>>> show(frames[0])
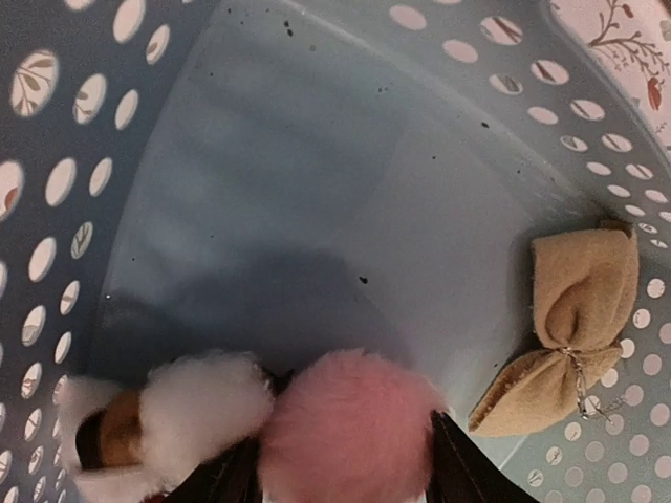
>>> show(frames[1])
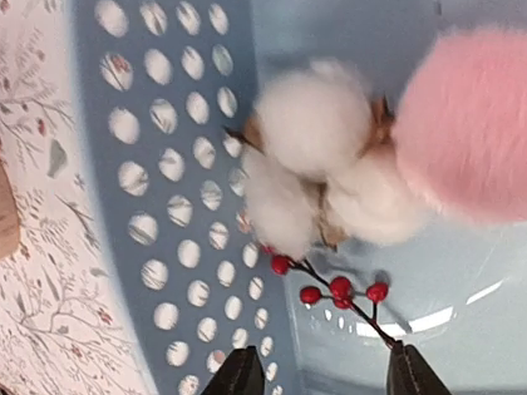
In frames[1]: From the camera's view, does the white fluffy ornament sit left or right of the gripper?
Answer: Right.
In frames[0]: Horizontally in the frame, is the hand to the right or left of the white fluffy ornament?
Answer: Right.
